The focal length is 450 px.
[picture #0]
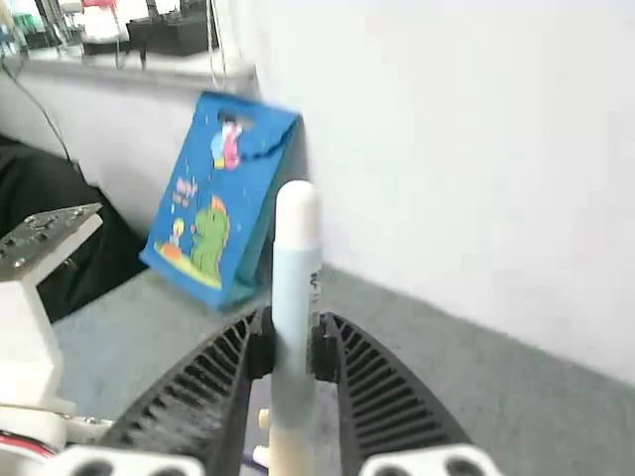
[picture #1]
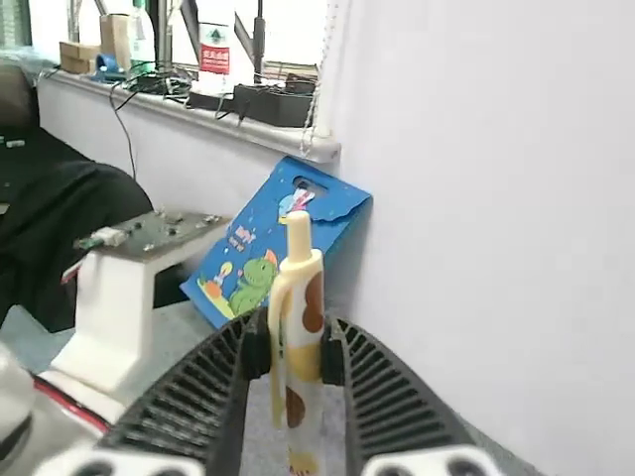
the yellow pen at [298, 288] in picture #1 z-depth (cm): 11.3
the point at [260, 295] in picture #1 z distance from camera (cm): 55.8
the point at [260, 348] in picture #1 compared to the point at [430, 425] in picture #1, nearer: point at [430, 425] in picture #1
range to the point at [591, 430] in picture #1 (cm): 42.6
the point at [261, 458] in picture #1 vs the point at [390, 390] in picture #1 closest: point at [390, 390] in picture #1
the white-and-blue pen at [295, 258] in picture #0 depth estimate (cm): 11.7
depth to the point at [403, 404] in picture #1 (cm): 9.0
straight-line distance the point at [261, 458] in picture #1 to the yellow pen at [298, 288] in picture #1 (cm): 37.4
